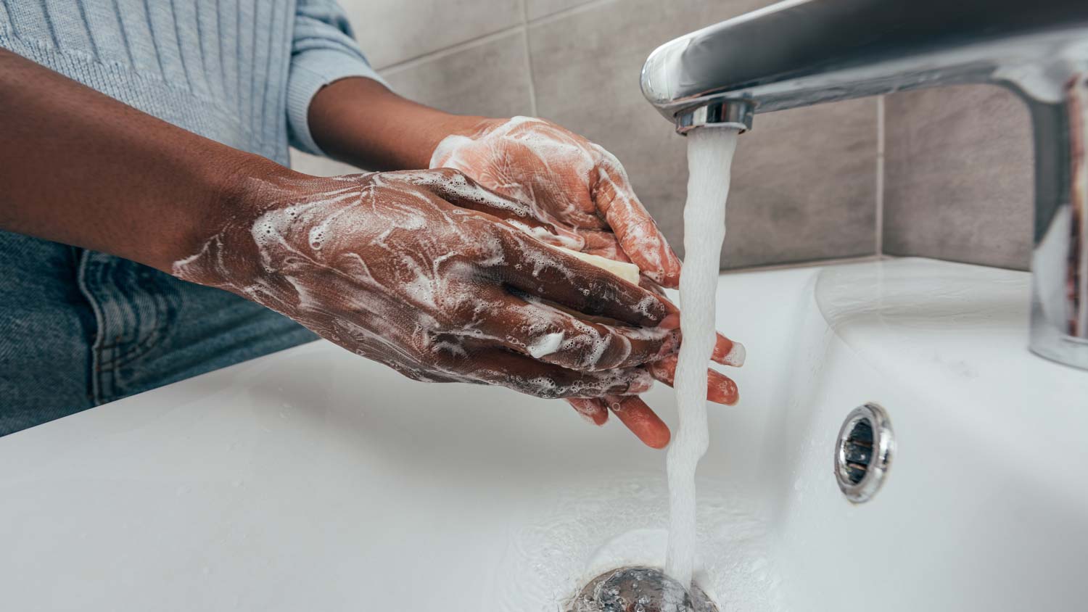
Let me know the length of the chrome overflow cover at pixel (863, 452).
29 mm
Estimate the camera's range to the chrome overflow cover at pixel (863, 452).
186 mm
